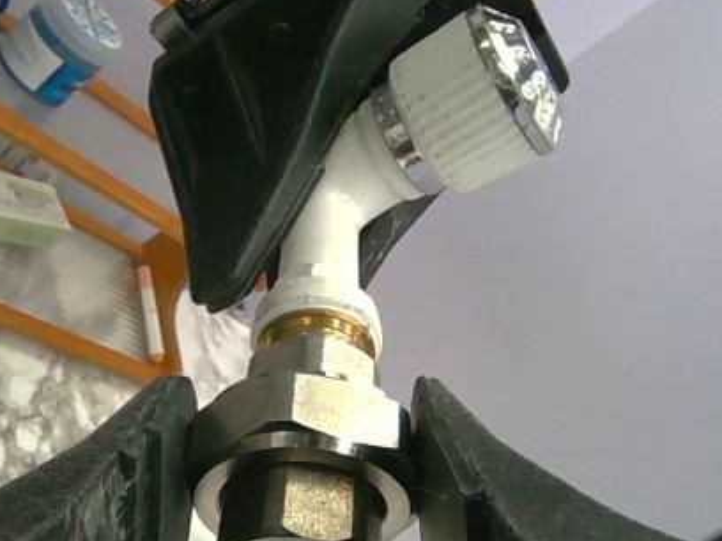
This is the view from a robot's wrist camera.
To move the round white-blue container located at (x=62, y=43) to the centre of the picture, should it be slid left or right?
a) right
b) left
a) right

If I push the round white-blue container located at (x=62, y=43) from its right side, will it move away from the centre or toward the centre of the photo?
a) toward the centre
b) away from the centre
b) away from the centre

